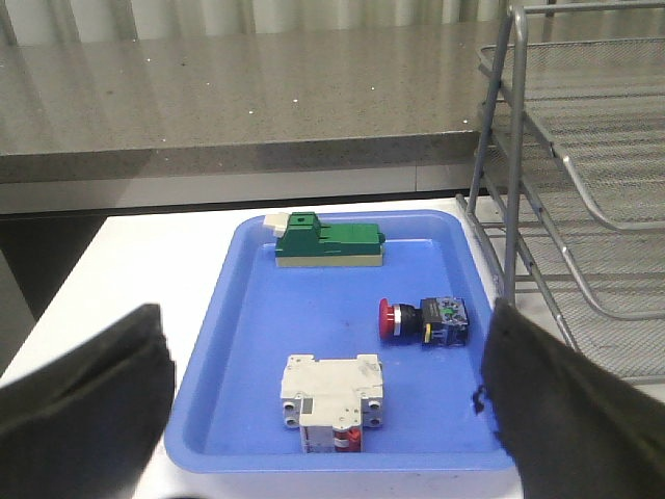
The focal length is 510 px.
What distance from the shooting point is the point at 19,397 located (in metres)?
0.068

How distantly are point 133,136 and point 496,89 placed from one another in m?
0.454

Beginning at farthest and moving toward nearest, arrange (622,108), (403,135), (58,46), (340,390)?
(58,46), (403,135), (622,108), (340,390)

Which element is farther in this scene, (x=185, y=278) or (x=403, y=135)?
(x=403, y=135)

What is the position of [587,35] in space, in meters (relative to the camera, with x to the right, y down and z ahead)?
(0.514, -0.385, 1.040)

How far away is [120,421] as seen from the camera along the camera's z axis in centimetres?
8.5

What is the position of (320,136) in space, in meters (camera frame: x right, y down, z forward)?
(-0.016, -0.113, 0.641)

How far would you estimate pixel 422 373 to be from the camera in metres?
0.433

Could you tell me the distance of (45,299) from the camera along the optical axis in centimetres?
76.6

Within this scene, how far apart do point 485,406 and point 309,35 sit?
34.84 inches

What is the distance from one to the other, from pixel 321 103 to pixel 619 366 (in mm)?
502

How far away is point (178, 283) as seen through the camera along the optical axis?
55.7cm

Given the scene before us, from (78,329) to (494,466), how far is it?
1.304ft

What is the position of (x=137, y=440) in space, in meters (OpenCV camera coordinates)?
(-0.035, 0.038, 0.092)

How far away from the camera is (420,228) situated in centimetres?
59.3

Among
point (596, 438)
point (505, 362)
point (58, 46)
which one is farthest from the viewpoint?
point (58, 46)

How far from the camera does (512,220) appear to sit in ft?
1.484

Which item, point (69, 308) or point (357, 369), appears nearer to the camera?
point (357, 369)

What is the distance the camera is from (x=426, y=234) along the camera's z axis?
59.3 centimetres

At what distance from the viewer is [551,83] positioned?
22.69 inches

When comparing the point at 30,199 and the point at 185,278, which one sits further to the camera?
the point at 30,199

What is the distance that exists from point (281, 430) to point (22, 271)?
0.543 metres

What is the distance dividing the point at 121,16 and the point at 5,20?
0.262 metres
